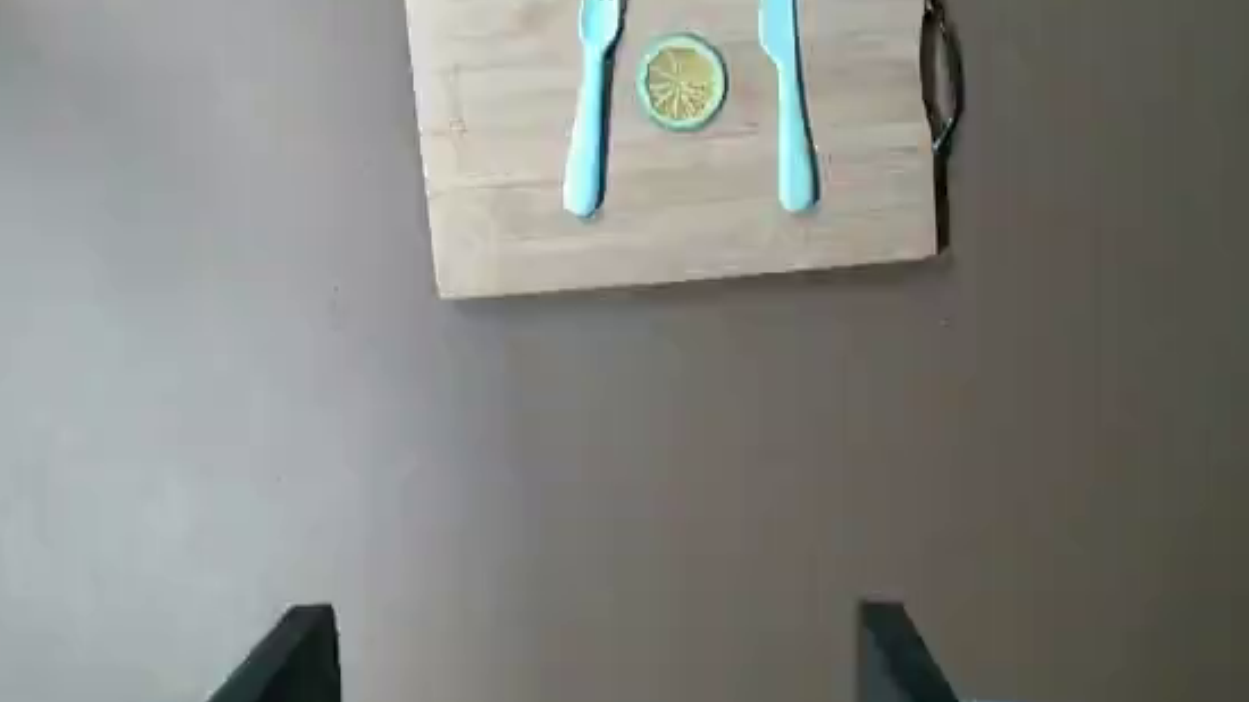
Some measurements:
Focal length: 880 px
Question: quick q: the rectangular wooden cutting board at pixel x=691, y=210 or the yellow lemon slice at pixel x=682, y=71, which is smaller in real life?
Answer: yellow lemon slice

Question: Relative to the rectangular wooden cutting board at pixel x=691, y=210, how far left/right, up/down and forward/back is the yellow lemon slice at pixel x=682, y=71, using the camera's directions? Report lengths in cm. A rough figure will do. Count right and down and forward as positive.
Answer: [-1, -9, -1]

